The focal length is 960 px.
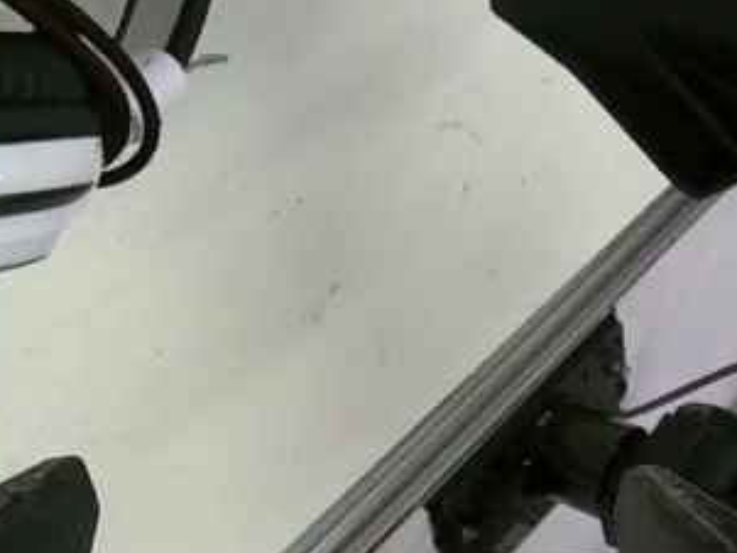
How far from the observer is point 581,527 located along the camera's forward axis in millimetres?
691

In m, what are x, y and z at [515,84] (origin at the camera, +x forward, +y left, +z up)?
(0.514, -0.077, 0.099)

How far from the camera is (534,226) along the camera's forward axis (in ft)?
1.828

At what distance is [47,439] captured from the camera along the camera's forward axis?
1.139 feet

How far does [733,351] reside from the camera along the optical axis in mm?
830

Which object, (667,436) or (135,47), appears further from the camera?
(667,436)

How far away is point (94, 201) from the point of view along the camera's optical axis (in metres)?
0.344

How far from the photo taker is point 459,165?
494 mm

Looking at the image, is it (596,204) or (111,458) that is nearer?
(111,458)

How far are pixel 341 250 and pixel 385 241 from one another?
1.22 inches

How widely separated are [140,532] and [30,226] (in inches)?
7.69

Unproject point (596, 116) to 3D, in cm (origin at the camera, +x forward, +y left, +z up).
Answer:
(58.0, -13.5, 9.4)

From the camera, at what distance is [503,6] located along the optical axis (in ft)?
0.832

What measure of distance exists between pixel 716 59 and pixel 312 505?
0.300m

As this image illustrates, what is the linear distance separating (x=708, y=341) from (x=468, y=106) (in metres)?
0.395

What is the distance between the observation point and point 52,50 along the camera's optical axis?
228 mm

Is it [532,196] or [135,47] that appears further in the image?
[532,196]

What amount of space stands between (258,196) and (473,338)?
0.183m

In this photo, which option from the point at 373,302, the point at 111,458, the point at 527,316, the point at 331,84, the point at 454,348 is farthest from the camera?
the point at 527,316

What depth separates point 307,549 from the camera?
0.468m

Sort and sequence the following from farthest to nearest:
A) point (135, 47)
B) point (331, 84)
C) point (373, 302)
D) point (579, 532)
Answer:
point (579, 532), point (373, 302), point (331, 84), point (135, 47)

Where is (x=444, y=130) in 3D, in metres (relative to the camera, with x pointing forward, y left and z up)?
(0.480, -0.037, 0.070)

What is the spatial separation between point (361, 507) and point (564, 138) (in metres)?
0.240
